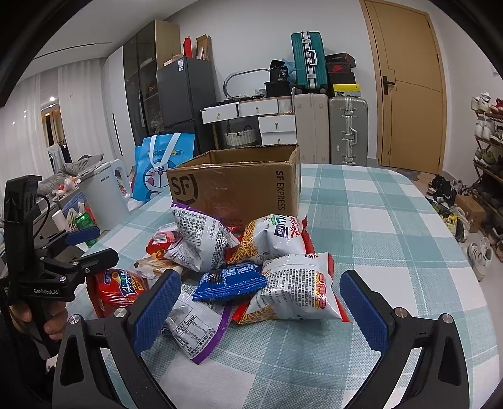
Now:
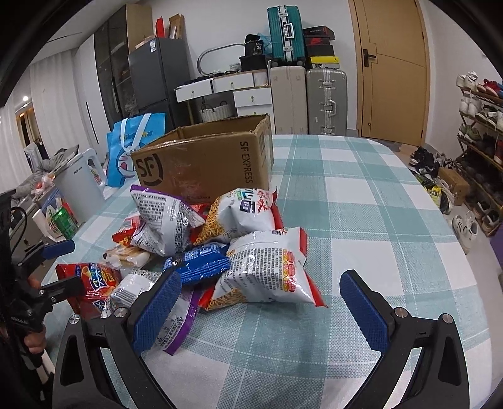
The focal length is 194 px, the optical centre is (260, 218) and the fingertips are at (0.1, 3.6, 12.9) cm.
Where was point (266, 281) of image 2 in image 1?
[299, 298]
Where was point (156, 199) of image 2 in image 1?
[197, 218]
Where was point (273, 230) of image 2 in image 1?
[305, 254]
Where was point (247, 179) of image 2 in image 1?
[280, 206]
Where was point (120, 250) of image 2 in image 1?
[152, 262]
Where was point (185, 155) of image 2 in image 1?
[222, 179]
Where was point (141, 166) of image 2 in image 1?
[176, 185]
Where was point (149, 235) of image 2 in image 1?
[185, 251]
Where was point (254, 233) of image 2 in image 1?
[289, 256]
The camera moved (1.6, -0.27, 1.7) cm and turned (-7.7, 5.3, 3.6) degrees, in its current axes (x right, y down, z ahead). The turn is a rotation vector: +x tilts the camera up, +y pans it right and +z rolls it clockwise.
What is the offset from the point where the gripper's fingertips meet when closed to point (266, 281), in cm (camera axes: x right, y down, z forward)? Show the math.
Same point in image 1: (299, 298)
Lens distortion: too large to triangulate
Estimated depth ≈ 12.7 cm
Right of the camera ≈ 0.4 cm
Down from the camera ≈ 4.3 cm
Offset = (right, down, depth) - fingertips = (0.4, 4.3, 12.7) - (0.1, 3.6, 12.9) = (0.3, 0.7, -0.2) cm
If I closed now, would that point be between the fingertips? yes
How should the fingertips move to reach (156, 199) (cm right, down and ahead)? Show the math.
Same point in image 1: (197, 218)
Lens distortion: too large to triangulate
Estimated depth ≈ 16.1 cm
Right of the camera ≈ -9.7 cm
Down from the camera ≈ -1.7 cm
Offset = (right, down, depth) - fingertips = (-9.7, -1.7, 16.1) - (0.1, 3.6, 12.9) = (-9.8, -5.3, 3.2) cm
If I closed now, would that point be between the fingertips? no
